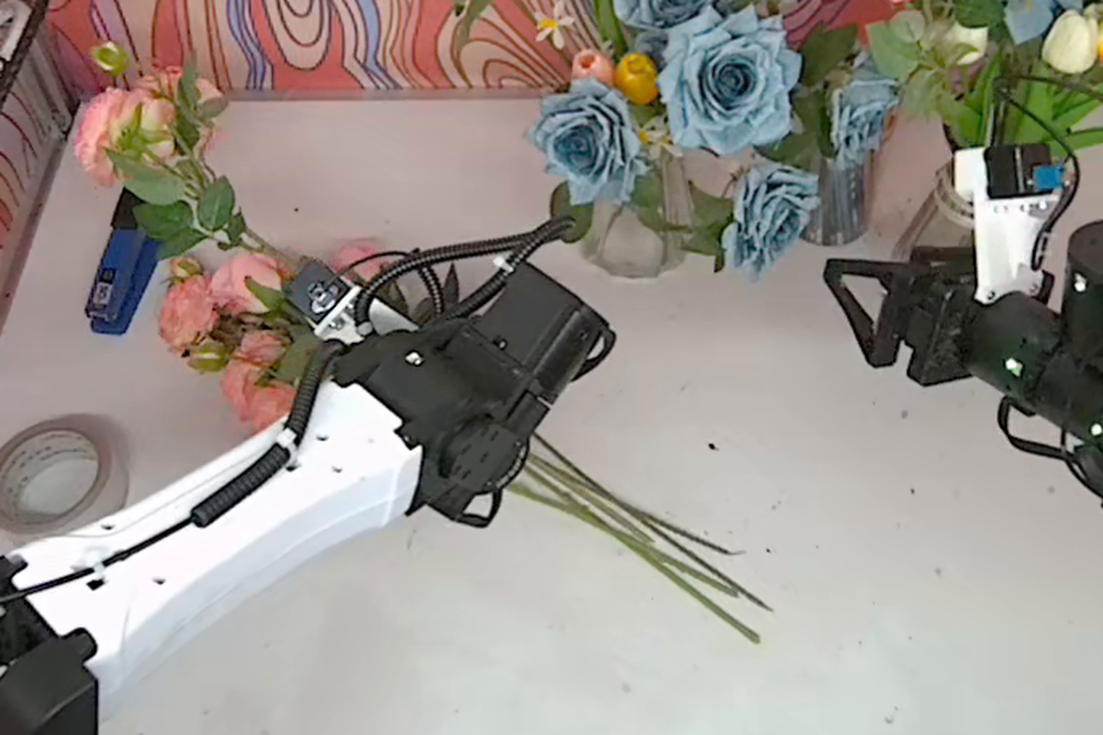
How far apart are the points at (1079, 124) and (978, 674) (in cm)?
41.3
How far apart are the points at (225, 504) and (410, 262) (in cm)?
24.2
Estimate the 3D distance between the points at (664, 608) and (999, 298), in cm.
37.2
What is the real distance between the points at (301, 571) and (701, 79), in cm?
37.5
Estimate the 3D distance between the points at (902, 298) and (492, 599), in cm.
40.5
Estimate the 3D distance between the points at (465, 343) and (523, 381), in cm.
4.1
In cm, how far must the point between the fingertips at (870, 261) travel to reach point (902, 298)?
10.0
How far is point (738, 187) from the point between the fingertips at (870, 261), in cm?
10.3
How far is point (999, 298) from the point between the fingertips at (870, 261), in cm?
11.0
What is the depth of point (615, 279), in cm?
108.9
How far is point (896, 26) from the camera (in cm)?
78.7
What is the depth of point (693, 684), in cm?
86.0
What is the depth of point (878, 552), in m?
0.914
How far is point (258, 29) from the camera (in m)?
1.200
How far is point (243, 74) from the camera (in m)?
1.246
